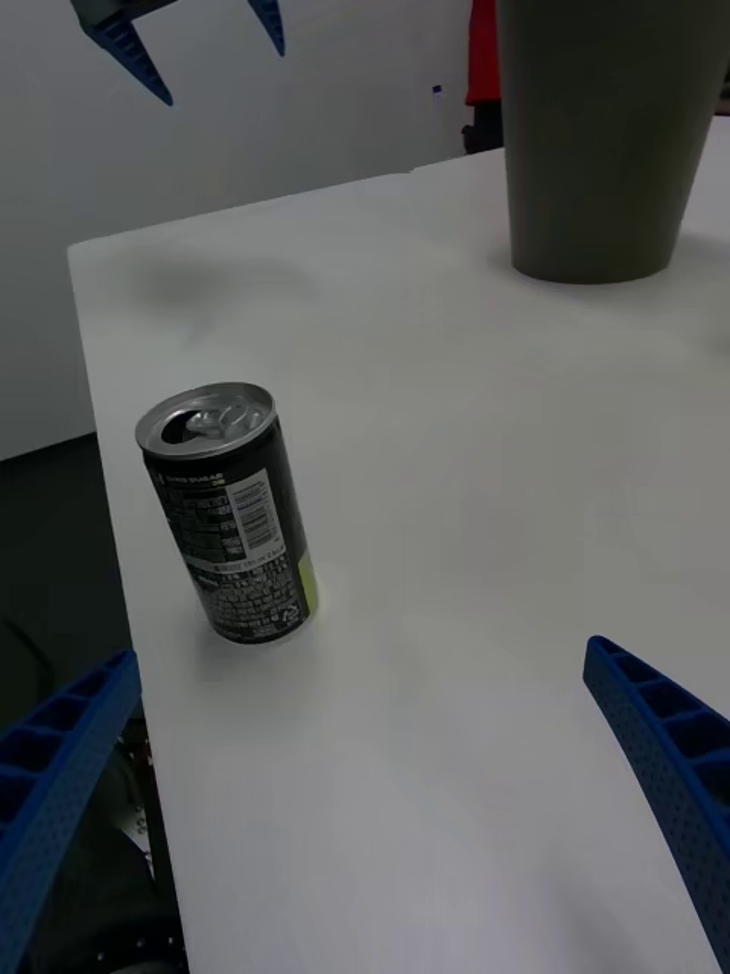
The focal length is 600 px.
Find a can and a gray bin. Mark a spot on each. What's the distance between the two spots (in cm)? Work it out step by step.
Can: pixel (230, 510), depth ≈ 21.4 cm
Gray bin: pixel (609, 137), depth ≈ 47.5 cm
Gap across the image ≈ 38.2 cm
Depth gap = 47.5 − 21.4 = 26.1 cm
Straight-line distance = √(gap across the image² + depth gap²) = √(38.2² + 26.1²) = 46.3 cm
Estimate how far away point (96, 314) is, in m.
0.637
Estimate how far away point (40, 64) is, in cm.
143.2
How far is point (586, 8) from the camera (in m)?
0.425
